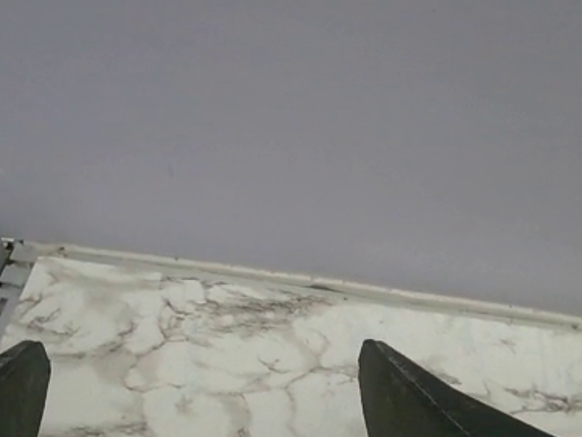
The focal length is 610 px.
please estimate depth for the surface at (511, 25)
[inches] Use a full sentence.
The surface at (511, 25) is at a depth of 15.4 in.
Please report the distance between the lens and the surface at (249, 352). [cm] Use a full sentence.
The surface at (249, 352) has a depth from the camera of 56.8 cm.
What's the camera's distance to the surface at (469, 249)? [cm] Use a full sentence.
Seen from the camera, the surface at (469, 249) lies at a depth of 56.3 cm.
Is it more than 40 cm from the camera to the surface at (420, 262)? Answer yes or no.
Yes
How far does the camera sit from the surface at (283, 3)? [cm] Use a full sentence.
In camera coordinates, the surface at (283, 3) has a depth of 40.0 cm.
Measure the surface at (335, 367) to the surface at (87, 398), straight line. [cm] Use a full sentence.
The real-world distance between the surface at (335, 367) and the surface at (87, 398) is approximately 22.9 cm.
